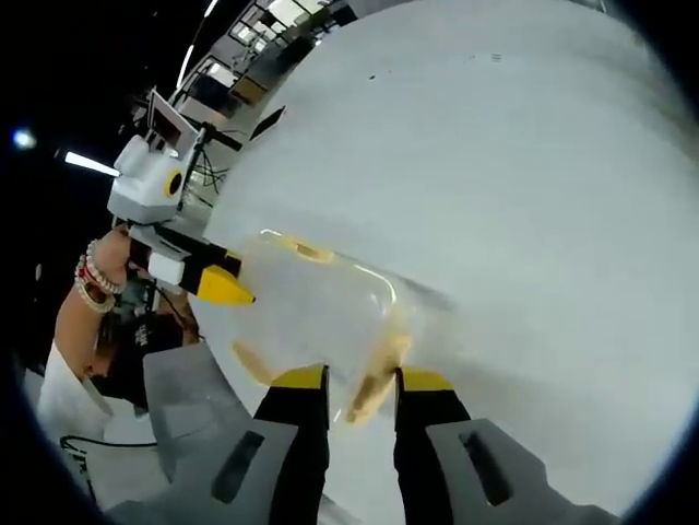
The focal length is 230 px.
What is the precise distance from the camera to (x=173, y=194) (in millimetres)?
181

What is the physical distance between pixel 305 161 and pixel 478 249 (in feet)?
0.96

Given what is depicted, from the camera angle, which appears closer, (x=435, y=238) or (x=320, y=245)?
(x=435, y=238)

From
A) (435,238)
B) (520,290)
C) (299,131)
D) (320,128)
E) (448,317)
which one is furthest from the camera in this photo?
(299,131)

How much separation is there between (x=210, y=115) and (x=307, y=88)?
18.525 feet

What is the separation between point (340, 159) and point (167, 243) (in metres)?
0.23

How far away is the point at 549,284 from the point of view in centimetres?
12.4

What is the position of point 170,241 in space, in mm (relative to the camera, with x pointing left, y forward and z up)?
(195, 182, 26)

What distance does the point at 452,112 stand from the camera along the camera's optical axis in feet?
0.66

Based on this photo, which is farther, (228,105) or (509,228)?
(228,105)

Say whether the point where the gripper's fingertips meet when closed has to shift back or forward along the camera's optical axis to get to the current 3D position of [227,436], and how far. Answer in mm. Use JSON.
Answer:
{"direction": "back", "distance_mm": 82}

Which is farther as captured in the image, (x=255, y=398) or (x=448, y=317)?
(x=255, y=398)

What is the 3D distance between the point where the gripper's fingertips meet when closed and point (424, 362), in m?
0.06

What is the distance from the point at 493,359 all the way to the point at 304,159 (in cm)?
36.5

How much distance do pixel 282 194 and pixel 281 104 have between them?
0.41m

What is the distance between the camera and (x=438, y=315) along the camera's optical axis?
0.17 metres

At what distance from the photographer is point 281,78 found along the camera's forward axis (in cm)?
354.2

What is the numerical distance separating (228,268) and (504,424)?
0.959ft

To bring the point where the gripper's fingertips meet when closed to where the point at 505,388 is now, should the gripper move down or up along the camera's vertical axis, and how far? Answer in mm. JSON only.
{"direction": "down", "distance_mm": 33}

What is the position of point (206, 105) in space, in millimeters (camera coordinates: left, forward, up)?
(3524, 3530, 3749)

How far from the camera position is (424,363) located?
0.17 meters

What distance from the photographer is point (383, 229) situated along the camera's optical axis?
21.9cm

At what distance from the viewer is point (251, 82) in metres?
3.46

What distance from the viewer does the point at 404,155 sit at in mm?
225

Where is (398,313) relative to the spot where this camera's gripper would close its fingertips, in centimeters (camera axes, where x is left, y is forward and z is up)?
(-2.2, 6.1, 1.6)

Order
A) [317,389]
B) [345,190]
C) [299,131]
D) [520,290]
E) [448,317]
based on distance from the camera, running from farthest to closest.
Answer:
[299,131] → [345,190] → [448,317] → [520,290] → [317,389]

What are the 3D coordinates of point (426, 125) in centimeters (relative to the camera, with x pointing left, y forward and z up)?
(-7.7, 21.8, 15.9)
